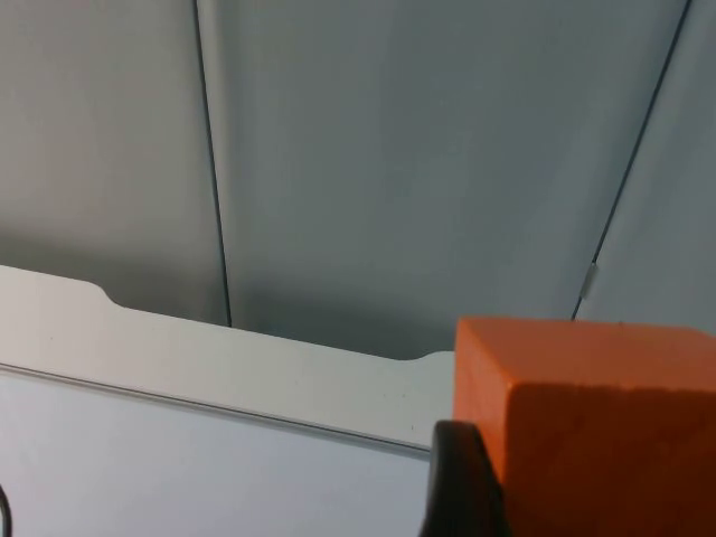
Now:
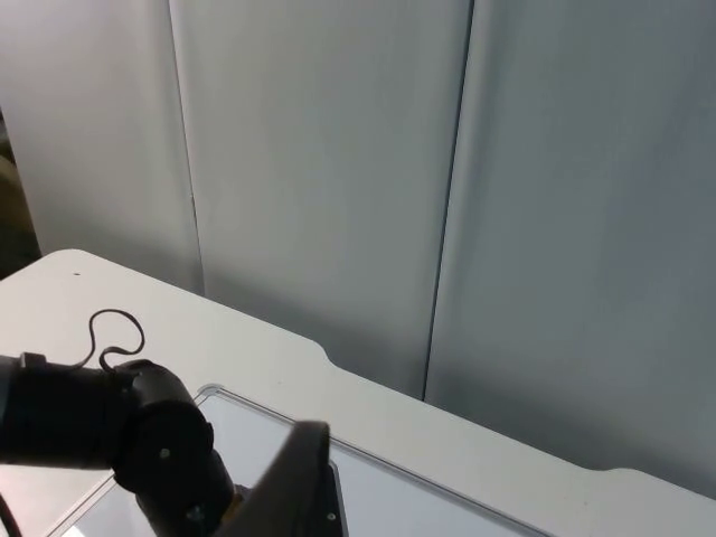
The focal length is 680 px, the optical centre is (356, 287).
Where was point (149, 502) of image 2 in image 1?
moved
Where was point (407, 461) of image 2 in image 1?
[213, 394]
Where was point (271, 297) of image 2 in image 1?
[30, 240]
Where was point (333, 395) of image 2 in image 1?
[120, 340]
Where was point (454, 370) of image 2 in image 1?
[255, 287]
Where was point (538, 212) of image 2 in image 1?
[304, 94]
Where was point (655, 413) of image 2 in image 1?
[456, 291]
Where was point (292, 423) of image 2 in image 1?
[72, 381]
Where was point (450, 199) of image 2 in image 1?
[205, 93]
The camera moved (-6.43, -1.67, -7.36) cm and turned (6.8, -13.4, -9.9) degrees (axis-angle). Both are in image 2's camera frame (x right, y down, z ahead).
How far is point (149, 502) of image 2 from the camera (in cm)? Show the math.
In image 1: it moved, so can't triangulate
Estimated depth ≈ 38.8 cm
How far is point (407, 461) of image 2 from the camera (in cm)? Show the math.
In image 1: (213, 394)
Lens distortion: small
Corrected for the turn = (213, 394) rotated by (-6.8, 13.4, 9.9) degrees = (349, 462)
Parallax in x = 349 - 407 = -58 px
Pixels from centre = 349 - 356 = -7 px
Depth = (focal length * move right - pixels from centre * move ahead) / parallax = (680 * (-6.43) - (-7) * (-7.36)) / (-58) = (-4372.4 - 51.52) / (-58) = -4423.92 / (-58) = 76.3 cm
